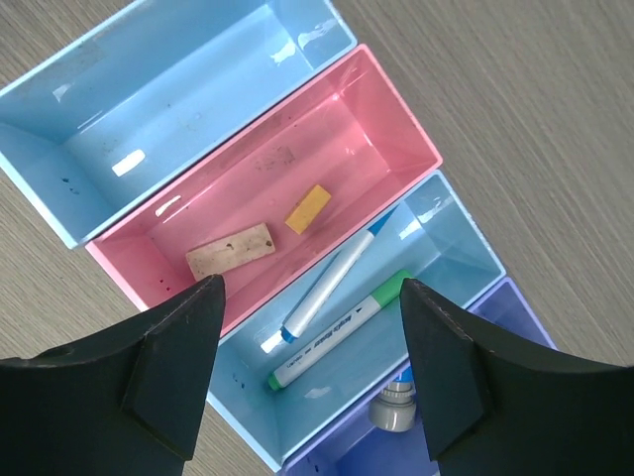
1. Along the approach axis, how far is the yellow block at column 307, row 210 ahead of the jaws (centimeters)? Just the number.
8.6
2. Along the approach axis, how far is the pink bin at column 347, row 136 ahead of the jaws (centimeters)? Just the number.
14.0
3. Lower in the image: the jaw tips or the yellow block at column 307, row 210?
the jaw tips
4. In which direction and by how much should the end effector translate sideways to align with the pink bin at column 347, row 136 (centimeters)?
right 2.2
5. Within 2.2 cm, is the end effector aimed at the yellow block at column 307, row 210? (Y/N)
N
